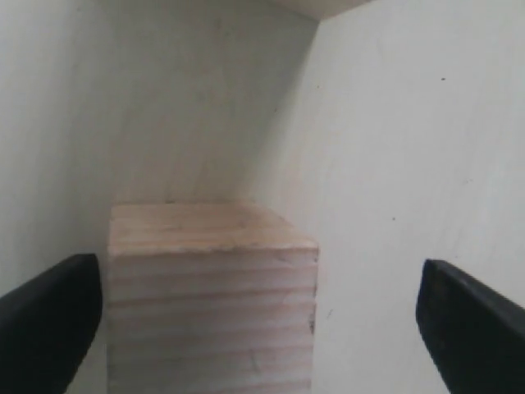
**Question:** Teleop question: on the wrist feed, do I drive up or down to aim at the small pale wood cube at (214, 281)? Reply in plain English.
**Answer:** In the camera picture, the vertical way to aim at the small pale wood cube at (214, 281) is up.

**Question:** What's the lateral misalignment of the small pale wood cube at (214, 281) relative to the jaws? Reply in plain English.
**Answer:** To line the gripper up with the small pale wood cube at (214, 281), it needs to move 0.012 m to the left.

